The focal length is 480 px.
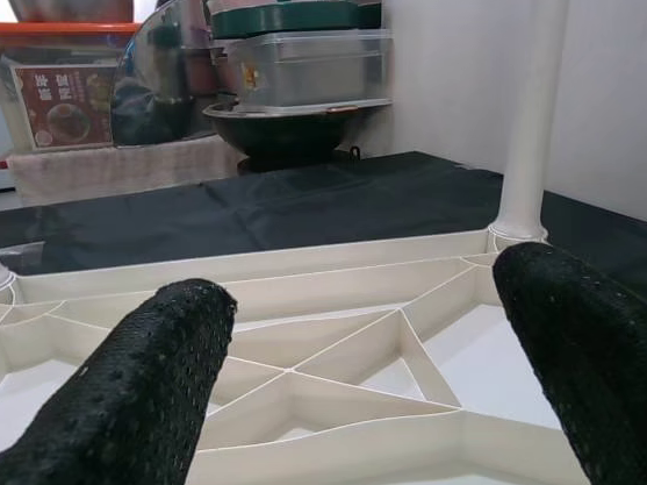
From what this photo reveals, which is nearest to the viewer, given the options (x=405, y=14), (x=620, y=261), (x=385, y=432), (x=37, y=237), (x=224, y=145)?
(x=385, y=432)

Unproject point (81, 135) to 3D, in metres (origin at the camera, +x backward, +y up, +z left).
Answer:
(-1.126, 0.250, 0.566)

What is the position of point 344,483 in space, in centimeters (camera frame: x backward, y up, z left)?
(-21.5, -11.2, -1.0)

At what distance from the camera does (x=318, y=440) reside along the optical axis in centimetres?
21.8

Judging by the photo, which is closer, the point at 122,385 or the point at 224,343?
the point at 122,385

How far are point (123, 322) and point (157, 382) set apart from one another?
0.01 metres

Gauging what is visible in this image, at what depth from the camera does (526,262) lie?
0.09 meters

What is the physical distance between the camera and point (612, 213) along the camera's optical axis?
1.905 ft

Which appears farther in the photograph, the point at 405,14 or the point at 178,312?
the point at 405,14

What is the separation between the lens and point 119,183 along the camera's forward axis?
3.799 feet

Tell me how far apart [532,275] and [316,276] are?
0.30 meters

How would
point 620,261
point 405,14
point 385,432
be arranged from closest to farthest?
point 385,432 < point 620,261 < point 405,14

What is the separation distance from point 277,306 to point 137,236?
277 mm

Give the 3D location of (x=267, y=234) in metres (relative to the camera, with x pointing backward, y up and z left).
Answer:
(-0.536, 0.009, 0.063)

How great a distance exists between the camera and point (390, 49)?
0.95 meters

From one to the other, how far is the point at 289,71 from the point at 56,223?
0.49 m

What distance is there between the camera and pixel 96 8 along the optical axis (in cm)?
110.6

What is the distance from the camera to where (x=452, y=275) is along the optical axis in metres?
0.40

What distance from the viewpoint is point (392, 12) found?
3.067 ft

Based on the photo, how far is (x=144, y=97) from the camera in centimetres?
114.1

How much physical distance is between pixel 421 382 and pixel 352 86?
0.79 m

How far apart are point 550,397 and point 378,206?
547 millimetres

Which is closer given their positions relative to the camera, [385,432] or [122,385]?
[122,385]
